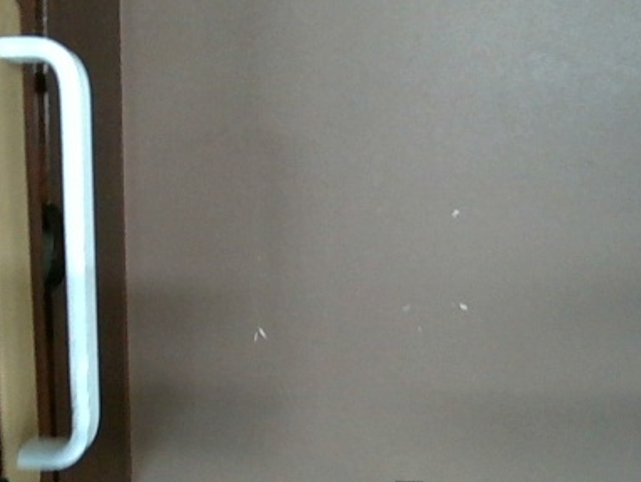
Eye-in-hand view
[INFO] distance camera to the point at 285,439: 402 mm
[INFO] Euclidean distance the point at 9,414 to the point at 628,134: 347 mm
[INFO] 3D distance between the point at 285,439 and the point at 616,318: 207 mm
[INFO] depth to the point at 39,199: 259 mm
[INFO] the point at 616,318 depth value: 391 mm
